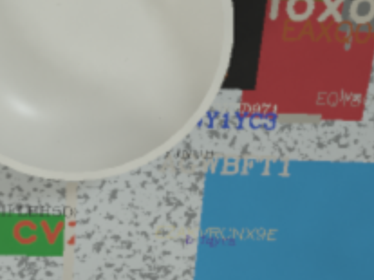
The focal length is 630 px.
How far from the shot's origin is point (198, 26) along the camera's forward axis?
210 millimetres

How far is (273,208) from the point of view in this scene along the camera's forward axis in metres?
0.259

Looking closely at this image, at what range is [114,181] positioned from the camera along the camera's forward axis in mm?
242

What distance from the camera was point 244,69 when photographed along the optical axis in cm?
23.4

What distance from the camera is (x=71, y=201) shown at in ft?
0.793
